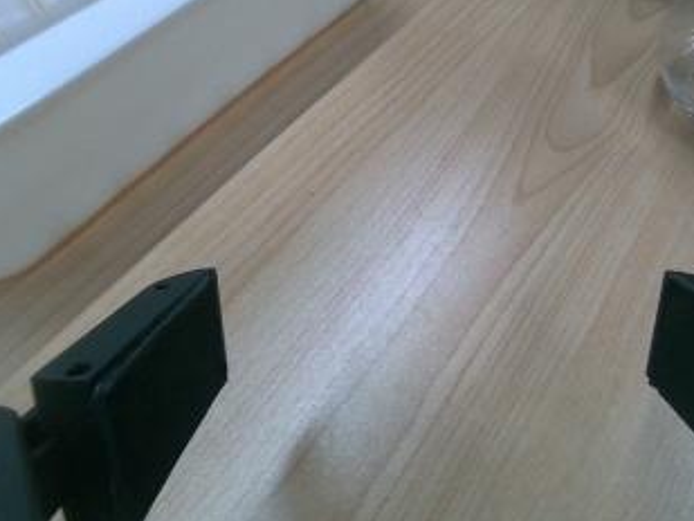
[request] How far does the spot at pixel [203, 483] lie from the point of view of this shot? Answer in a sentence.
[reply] In this image, the depth of the spot at pixel [203, 483] is roughly 5.1 inches.
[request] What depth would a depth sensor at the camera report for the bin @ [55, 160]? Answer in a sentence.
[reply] The camera is separated from the bin @ [55, 160] by 5.8 inches.
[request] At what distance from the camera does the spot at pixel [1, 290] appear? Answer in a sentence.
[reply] From the look of it, the spot at pixel [1, 290] is 6.7 inches from the camera.
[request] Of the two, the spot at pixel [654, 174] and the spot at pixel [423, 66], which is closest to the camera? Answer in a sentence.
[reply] Between the spot at pixel [654, 174] and the spot at pixel [423, 66], the lens is nearest to the spot at pixel [654, 174].
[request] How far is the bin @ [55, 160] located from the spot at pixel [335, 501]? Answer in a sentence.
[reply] The bin @ [55, 160] and the spot at pixel [335, 501] are 4.8 inches apart.
